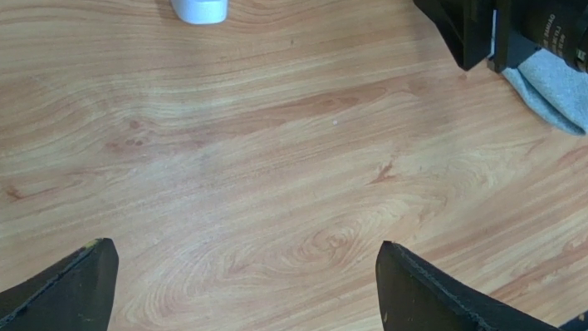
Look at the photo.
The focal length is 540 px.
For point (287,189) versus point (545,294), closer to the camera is point (287,189).
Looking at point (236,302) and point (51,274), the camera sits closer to point (51,274).
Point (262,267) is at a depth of 0.37m.
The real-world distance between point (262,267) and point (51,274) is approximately 0.26m.
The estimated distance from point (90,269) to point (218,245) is 0.23m.
